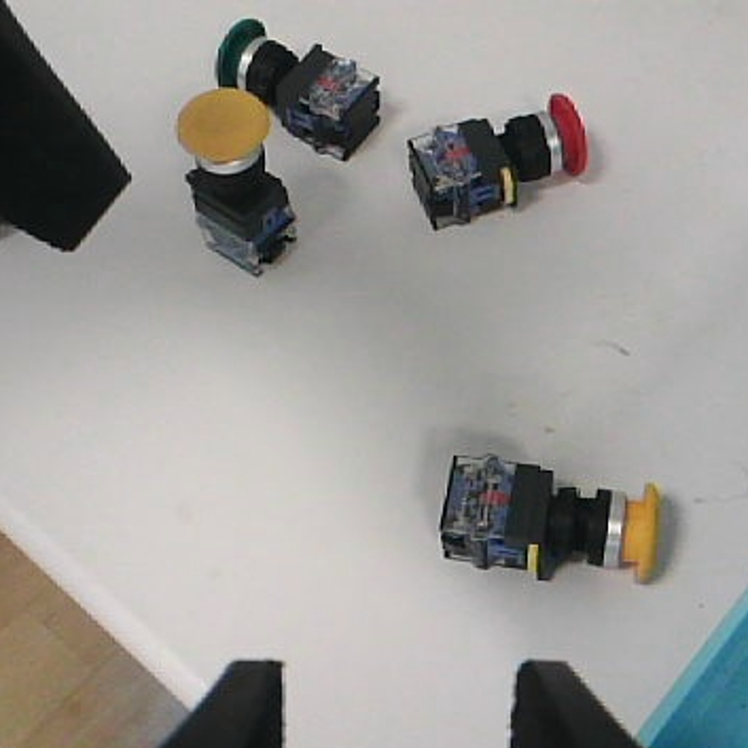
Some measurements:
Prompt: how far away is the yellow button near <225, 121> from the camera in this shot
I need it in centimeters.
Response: ~42.4 centimeters

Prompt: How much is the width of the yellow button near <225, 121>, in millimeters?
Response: ~38 millimeters

